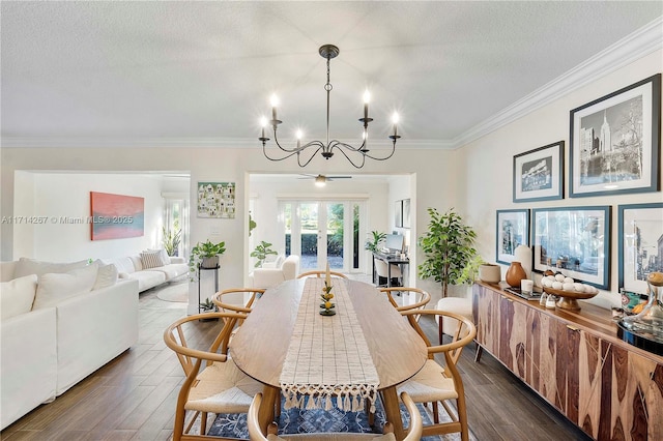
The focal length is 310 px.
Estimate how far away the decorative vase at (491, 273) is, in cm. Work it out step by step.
Endpoints: (478, 273), (501, 273)
Physical size ~ 21.8 cm
Apparent size = 501 - 478 = 23 px
Depth = focal length * physical size / apparent size = 310 * 21.8 / 23 = 293.8 cm
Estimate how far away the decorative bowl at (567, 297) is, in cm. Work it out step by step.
Endpoints: (542, 289), (599, 292)
Physical size ~ 38.2 cm
Apparent size = sqrt((599 - 542)**2 + (292 - 289)**2) = 57 px
Depth = focal length * physical size / apparent size = 310 * 38.2 / 57 = 207.8 cm
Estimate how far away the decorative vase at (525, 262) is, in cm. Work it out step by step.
Endpoints: (528, 245), (526, 278)
Physical size ~ 29.0 cm
Apparent size = sqrt((528 - 526)**2 + (278 - 245)**2) = 33 px
Depth = focal length * physical size / apparent size = 310 * 29.0 / 33 = 272.4 cm
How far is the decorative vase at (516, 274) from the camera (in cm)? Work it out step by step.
Endpoints: (516, 261), (516, 288)
Physical size ~ 23.7 cm
Apparent size = 288 - 261 = 27 px
Depth = focal length * physical size / apparent size = 310 * 23.7 / 27 = 272.1 cm
